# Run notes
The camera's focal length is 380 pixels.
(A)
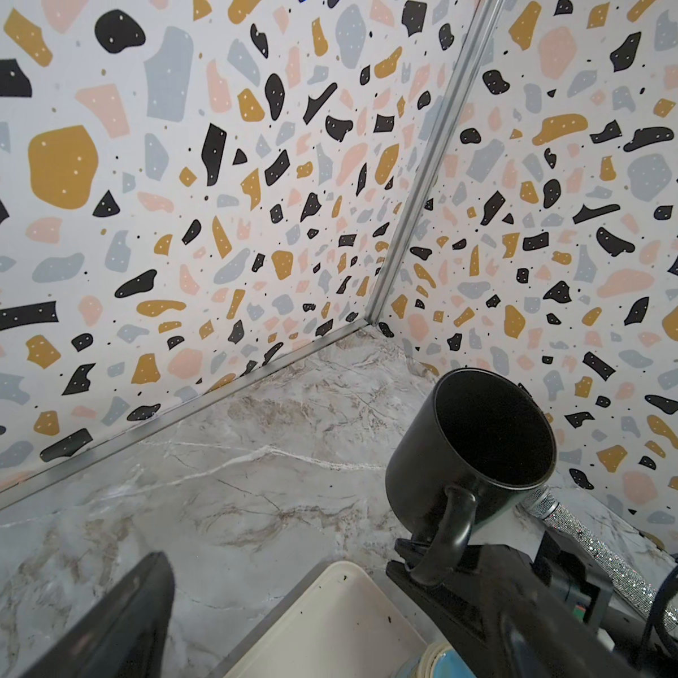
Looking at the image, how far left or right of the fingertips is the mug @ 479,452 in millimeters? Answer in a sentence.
The TCP must translate sideways to align with the mug @ 479,452, by 120 mm right.

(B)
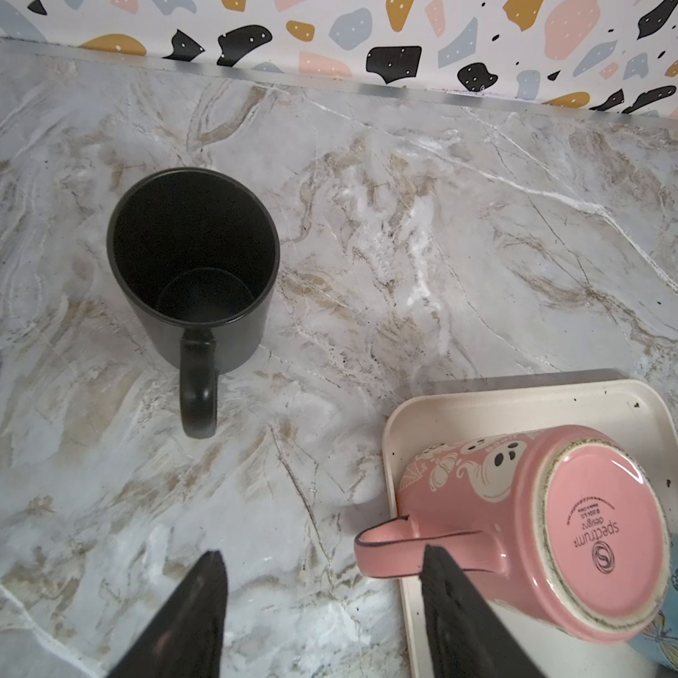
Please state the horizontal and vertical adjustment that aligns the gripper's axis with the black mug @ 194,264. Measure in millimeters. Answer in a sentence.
Getting the TCP in line with the black mug @ 194,264 takes 91 mm left and 21 mm up.

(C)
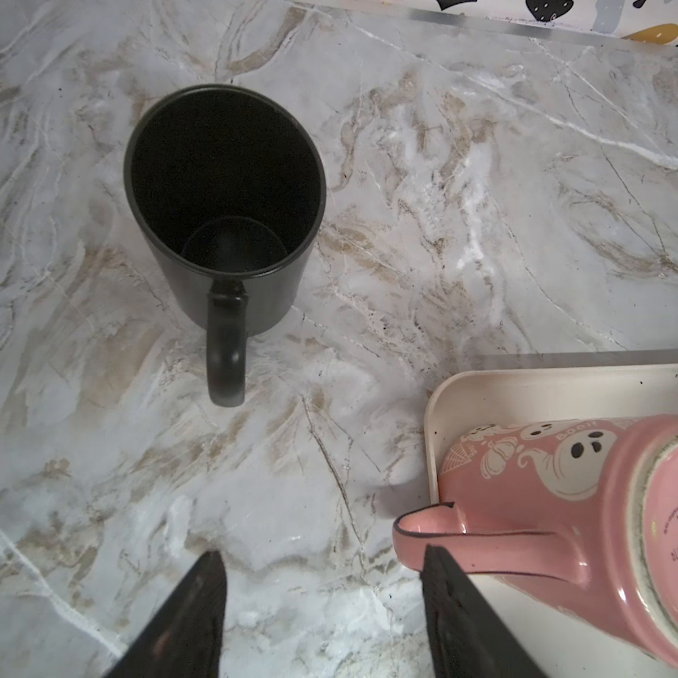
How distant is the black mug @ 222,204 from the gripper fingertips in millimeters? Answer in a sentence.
Measured from the fingertips, the black mug @ 222,204 is 205 mm away.

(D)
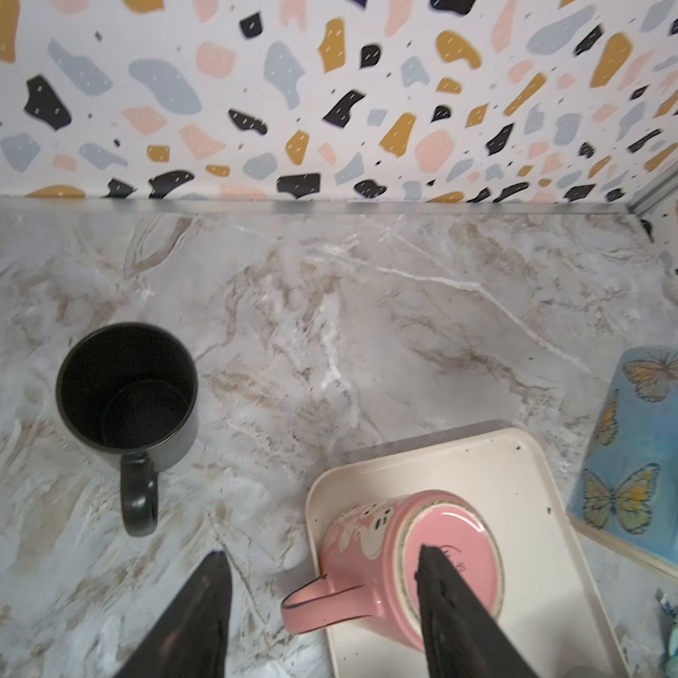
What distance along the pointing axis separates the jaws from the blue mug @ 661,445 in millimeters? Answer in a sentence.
Ignoring sideways offset, the blue mug @ 661,445 is ahead of the fingertips along the gripper's pointing direction by 100 mm.

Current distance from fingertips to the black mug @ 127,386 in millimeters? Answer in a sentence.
The distance separating the black mug @ 127,386 from the fingertips is 284 mm.

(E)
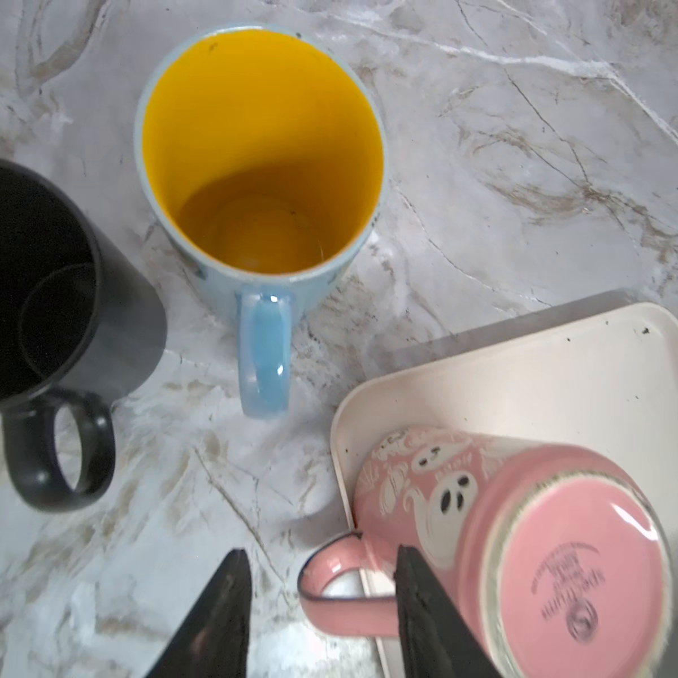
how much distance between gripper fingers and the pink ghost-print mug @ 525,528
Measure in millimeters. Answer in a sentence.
The pink ghost-print mug @ 525,528 lies roughly 73 mm from the fingertips.

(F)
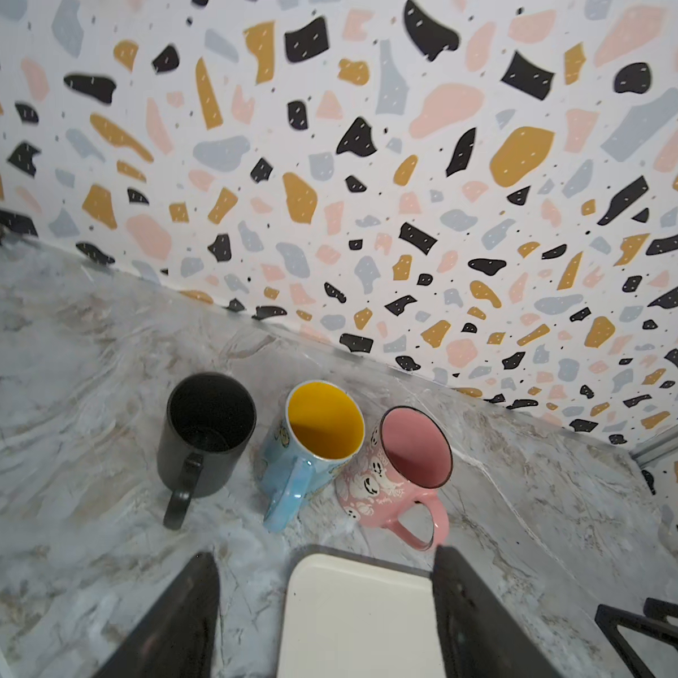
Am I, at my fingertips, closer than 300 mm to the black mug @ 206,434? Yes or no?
No

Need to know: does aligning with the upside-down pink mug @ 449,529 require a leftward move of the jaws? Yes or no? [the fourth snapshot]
No

